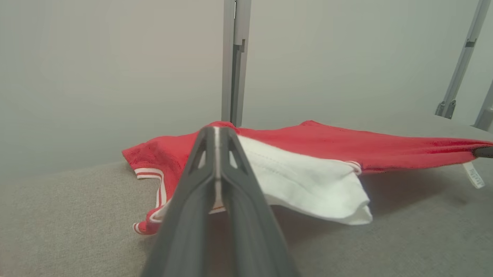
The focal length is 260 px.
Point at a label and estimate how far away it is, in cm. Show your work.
Pixel: (475, 179)
Endpoints: (465, 163), (481, 187)
Span in pixels = √((481 - 465)² + (187 - 163)²) = 29 px
Actual span ≈ 3.3 cm
Depth = focal length · actual span / span in pixels = 260 · 3.3 / 29 = 29.6 cm
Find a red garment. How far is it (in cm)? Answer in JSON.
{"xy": [384, 152], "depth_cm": 27.8}
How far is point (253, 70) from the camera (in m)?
0.721
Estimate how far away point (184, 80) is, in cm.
65.4
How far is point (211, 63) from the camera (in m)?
0.663
